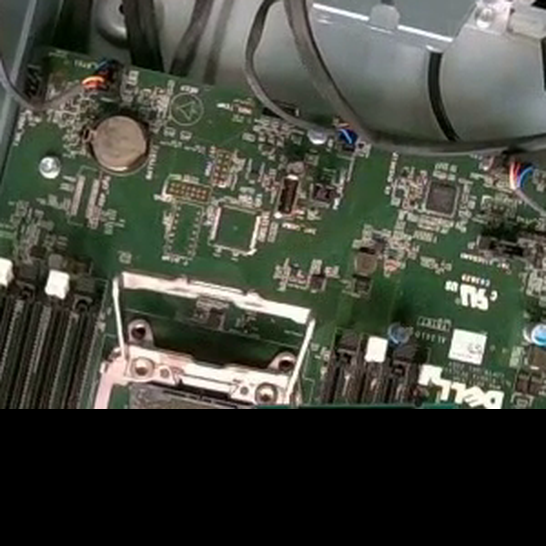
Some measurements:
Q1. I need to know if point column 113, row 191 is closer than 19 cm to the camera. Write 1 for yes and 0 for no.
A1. 0

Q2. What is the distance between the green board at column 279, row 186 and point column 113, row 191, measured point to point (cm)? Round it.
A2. 6 cm

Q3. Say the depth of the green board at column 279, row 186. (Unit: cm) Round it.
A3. 27 cm

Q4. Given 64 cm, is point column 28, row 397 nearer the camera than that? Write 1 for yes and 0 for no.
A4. 1

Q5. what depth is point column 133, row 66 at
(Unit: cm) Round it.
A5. 29 cm

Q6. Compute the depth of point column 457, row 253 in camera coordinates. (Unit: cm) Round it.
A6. 27 cm

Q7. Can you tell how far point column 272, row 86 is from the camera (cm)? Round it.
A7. 29 cm

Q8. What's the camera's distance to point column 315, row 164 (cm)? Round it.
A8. 27 cm

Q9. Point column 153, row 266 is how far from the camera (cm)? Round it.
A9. 27 cm

